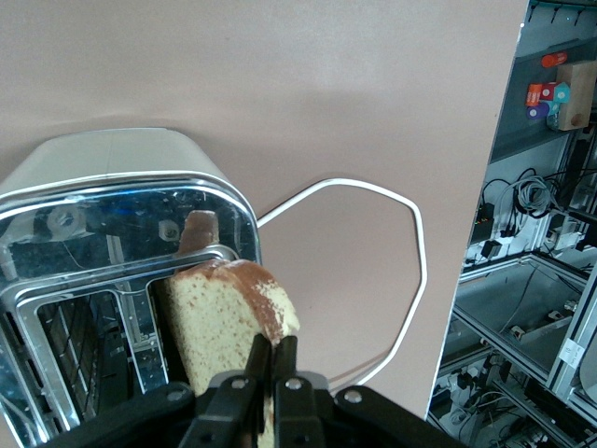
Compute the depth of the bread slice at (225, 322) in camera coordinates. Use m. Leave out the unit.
0.176
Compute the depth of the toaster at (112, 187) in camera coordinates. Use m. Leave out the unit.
0.172
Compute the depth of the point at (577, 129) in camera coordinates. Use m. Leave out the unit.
1.623
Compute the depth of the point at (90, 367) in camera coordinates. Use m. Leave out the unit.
0.236
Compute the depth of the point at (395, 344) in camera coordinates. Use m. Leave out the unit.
0.608
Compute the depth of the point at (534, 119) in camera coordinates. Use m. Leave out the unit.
1.480
